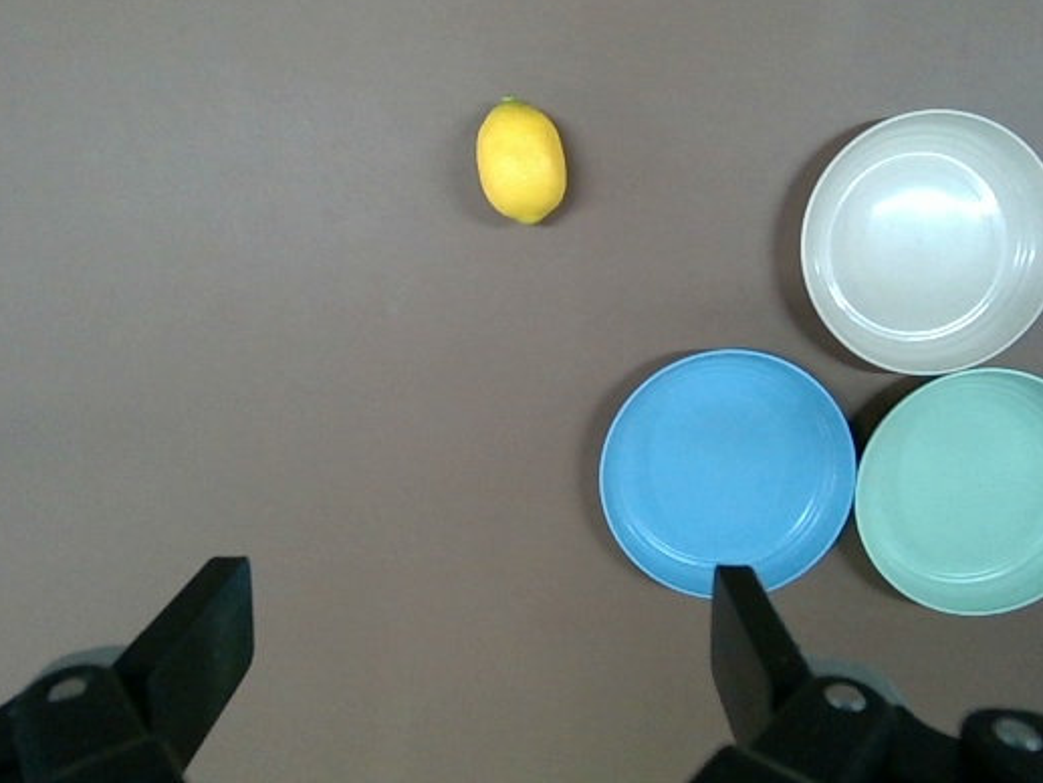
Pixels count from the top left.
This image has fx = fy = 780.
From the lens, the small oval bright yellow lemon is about 54 cm away.
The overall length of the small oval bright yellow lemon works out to 9 cm.
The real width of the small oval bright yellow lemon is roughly 6 cm.
